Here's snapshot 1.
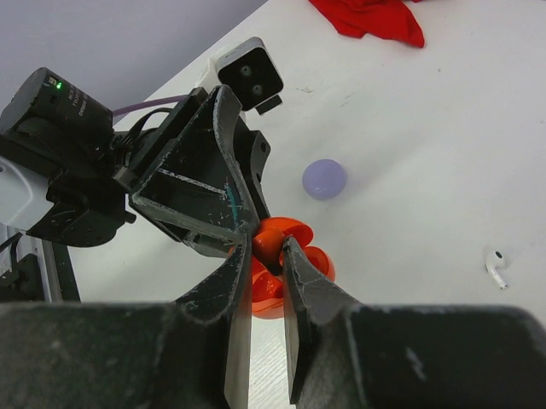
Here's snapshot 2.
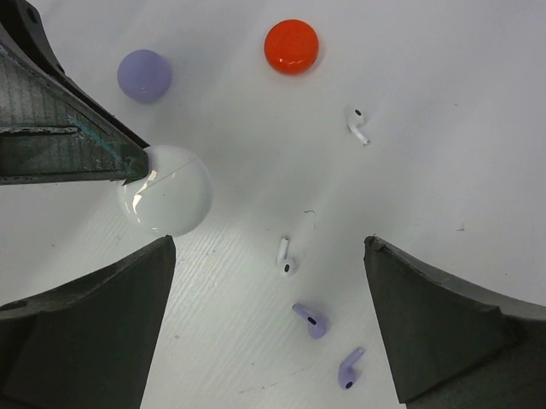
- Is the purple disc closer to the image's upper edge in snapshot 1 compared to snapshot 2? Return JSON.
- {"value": "no"}
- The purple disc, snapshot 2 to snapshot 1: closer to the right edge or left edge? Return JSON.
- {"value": "right edge"}
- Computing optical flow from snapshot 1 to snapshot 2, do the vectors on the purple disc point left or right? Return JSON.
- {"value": "left"}
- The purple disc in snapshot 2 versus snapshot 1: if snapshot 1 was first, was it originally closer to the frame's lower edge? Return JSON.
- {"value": "yes"}
